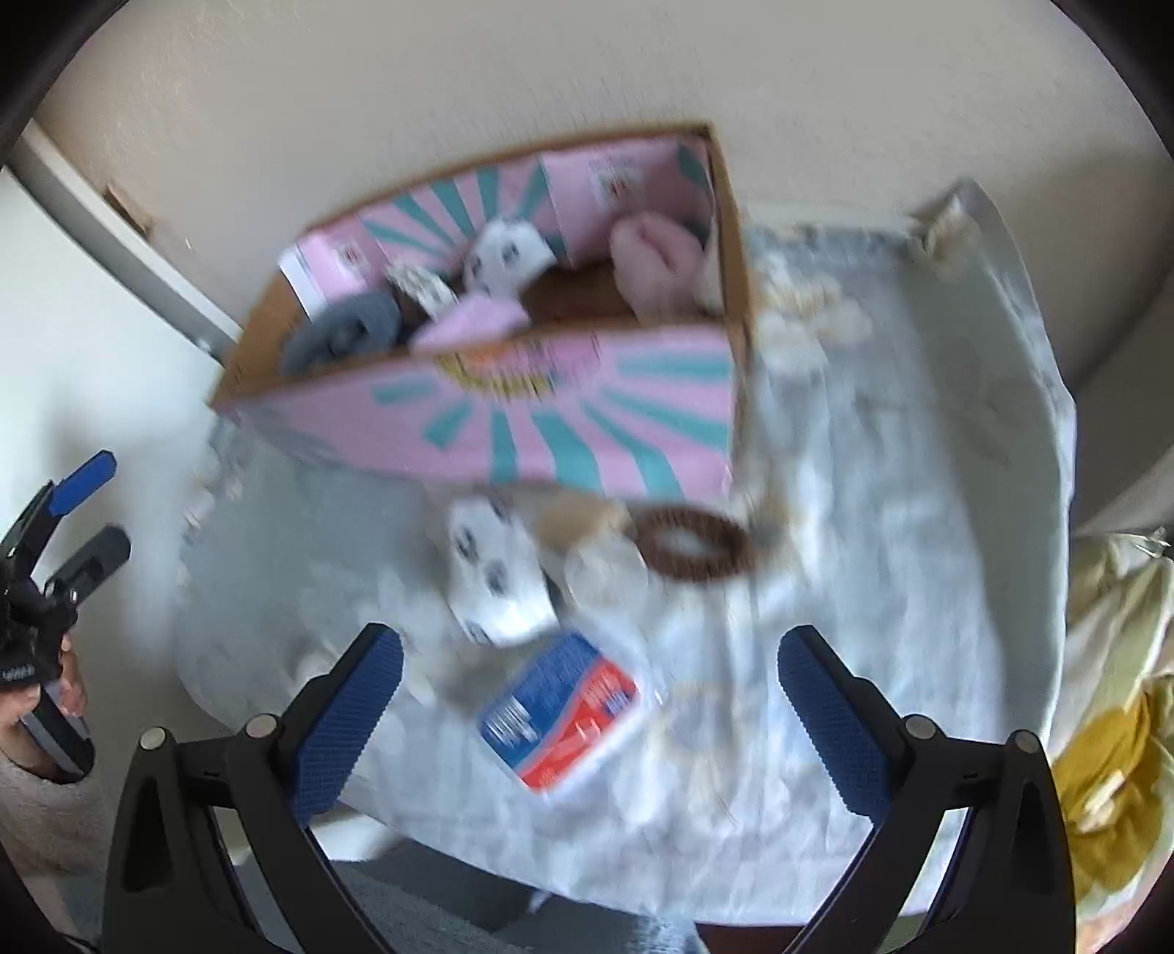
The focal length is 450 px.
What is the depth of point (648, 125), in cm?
20.0
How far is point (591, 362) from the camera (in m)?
0.15
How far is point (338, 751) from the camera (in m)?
0.07
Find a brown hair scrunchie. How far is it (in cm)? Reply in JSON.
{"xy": [723, 534], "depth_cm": 19.3}
